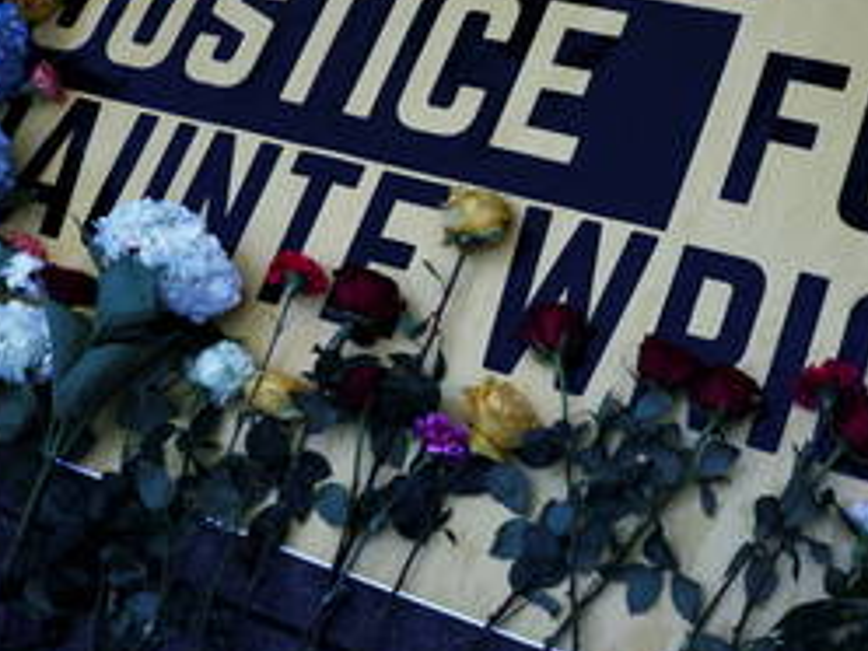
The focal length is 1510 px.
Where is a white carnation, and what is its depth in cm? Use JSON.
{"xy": [173, 257], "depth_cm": 112.1}
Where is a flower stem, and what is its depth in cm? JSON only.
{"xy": [575, 509], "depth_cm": 106.4}
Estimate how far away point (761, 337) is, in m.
1.131
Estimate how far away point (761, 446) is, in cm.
109.9
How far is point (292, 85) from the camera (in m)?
1.299
